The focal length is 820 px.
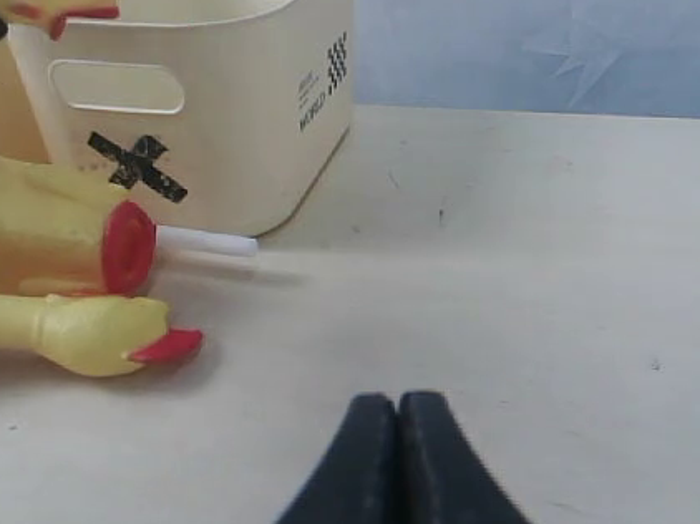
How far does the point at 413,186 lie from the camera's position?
57.1cm

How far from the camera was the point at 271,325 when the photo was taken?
0.45m

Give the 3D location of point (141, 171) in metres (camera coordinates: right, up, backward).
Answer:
(-0.123, 0.054, -0.493)

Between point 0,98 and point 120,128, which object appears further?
point 0,98

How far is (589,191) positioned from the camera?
55.1 cm

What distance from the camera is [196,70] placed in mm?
442

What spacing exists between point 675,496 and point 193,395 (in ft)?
0.74

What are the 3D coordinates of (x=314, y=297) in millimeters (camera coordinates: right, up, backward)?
(-20, -20, -468)

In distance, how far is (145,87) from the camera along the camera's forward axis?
46.9 cm

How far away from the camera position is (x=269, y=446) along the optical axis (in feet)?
1.23

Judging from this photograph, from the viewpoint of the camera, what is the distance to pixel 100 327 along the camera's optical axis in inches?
15.59

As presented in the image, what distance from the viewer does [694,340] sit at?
0.42m

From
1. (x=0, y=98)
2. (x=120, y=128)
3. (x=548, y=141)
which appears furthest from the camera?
(x=548, y=141)

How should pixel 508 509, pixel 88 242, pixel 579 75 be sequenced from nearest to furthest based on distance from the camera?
1. pixel 508 509
2. pixel 88 242
3. pixel 579 75

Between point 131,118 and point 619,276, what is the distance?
0.29 m

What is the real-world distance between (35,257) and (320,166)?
0.701ft

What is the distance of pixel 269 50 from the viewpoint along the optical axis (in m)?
0.46

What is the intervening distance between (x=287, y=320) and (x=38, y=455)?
13.7cm

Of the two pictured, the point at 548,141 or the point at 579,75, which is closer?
the point at 548,141

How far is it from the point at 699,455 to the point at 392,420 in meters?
0.29

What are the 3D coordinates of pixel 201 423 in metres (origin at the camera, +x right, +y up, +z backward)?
(-0.069, -0.075, -0.390)

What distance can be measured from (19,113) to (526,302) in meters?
0.35

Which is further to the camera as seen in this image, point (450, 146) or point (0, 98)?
point (450, 146)
